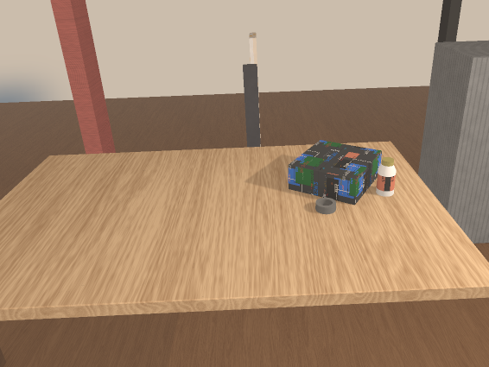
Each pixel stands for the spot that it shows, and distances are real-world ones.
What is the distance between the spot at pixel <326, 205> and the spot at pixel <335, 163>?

121mm.

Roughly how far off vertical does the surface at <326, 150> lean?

90°.

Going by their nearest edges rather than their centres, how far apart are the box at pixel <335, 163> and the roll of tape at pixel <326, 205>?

26mm.

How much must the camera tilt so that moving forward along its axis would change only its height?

63°.

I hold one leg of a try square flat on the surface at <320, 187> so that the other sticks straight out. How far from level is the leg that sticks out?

0°.

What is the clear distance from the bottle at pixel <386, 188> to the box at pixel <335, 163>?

22mm.

